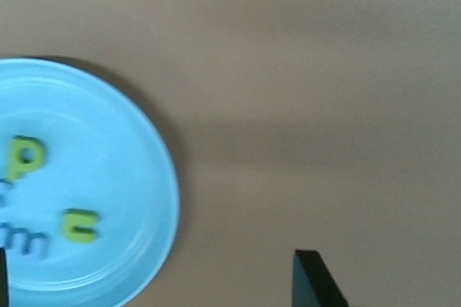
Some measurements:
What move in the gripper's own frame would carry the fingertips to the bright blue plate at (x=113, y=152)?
left: 3.7 centimetres, up: 0.4 centimetres, forward: 18.3 centimetres

